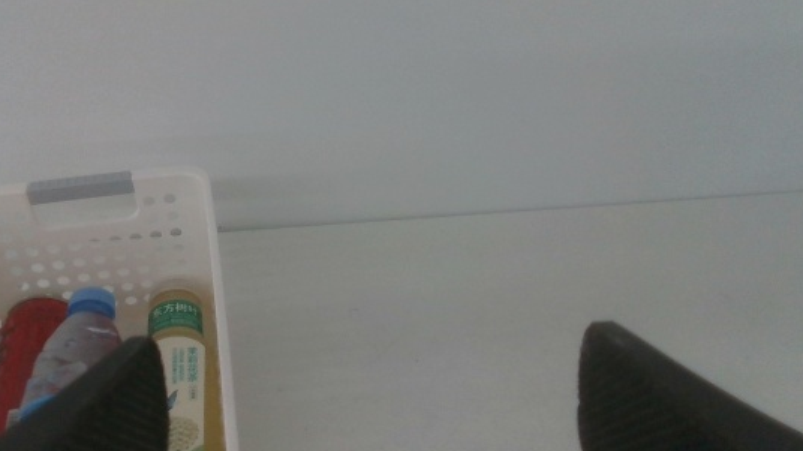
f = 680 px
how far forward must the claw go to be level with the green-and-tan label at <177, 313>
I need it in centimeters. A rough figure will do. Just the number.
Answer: 35
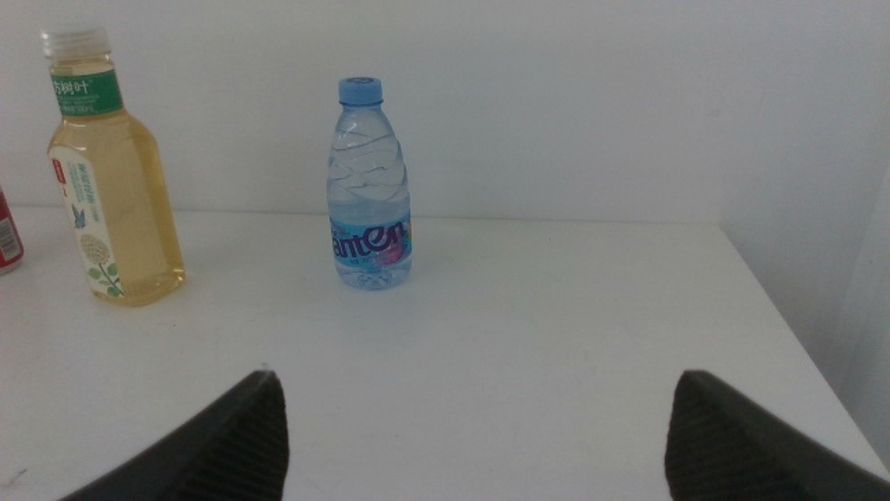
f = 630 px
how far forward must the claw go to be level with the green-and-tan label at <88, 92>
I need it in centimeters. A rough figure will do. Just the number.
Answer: 33
